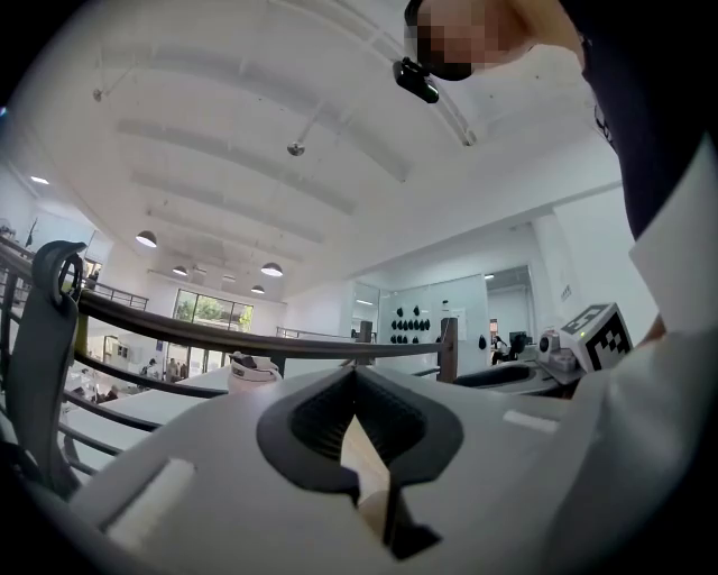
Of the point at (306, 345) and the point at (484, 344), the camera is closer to the point at (306, 345).
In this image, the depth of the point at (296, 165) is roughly 2.64 meters.
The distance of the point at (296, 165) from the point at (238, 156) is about 1.15 meters.
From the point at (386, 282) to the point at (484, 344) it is 2.77 meters.
